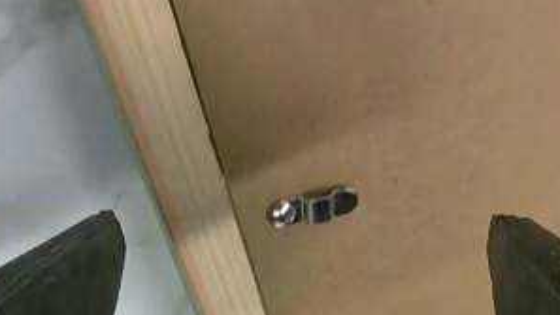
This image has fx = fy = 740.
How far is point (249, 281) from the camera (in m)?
0.18
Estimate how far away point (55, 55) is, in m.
0.15
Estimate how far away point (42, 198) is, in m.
0.16
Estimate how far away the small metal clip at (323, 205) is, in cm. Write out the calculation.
Real size ≈ 2.4 cm
Edges: (267, 214), (357, 201)
Size in the image = √((357 − 267)² + (214 − 201)²) = 91 px
Distance from the camera = focal length × real size / size in the image = 740 × 2.4 / 91 = 19.5 cm
